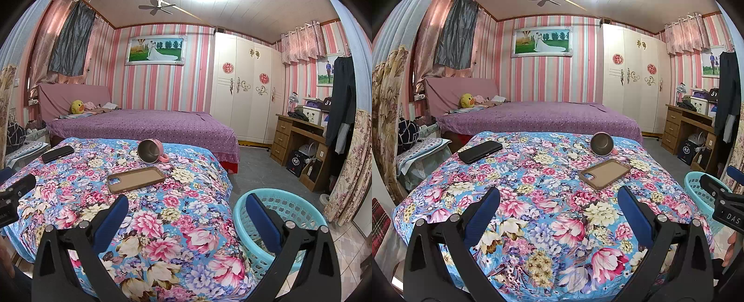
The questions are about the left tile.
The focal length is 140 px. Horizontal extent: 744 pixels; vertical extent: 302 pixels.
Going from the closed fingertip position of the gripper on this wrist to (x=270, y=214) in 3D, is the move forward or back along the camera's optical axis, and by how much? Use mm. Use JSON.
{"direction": "back", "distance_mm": 55}

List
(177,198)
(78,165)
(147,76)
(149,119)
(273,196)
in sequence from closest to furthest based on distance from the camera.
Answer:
(177,198) → (273,196) → (78,165) → (149,119) → (147,76)

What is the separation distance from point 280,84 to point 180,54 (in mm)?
2181

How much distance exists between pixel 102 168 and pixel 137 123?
87.8 cm

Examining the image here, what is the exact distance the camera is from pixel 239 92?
230.4 cm

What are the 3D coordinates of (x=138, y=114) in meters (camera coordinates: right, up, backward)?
(-0.654, 0.530, -1.841)

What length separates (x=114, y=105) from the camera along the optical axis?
272.6cm

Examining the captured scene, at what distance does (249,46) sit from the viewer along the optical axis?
1.98 meters

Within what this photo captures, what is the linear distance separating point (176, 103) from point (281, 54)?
8.680 feet

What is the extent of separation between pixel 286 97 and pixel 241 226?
10.230 ft

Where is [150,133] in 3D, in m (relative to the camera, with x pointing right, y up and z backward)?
(-0.292, 0.153, -1.131)

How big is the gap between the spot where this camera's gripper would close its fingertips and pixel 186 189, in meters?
0.22

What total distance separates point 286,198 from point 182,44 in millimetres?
3295

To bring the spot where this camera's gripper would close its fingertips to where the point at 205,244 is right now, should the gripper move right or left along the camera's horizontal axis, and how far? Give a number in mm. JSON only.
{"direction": "right", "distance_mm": 29}

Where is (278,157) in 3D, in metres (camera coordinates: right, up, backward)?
(1.445, -0.079, -1.919)

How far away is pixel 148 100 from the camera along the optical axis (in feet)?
9.55

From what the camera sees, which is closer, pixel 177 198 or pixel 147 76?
pixel 177 198

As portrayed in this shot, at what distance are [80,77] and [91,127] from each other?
4.831ft

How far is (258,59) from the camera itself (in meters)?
2.08

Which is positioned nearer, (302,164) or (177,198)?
(177,198)

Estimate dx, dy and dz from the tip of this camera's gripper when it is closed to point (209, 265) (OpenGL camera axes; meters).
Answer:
(0.032, -0.126, -0.026)

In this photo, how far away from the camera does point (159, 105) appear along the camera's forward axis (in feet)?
9.70

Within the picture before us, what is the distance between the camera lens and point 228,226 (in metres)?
0.23

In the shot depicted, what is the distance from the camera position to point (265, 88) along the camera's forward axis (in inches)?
89.26

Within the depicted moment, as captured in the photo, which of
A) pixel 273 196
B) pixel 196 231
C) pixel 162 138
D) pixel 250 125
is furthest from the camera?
pixel 250 125

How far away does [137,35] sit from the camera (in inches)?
91.52
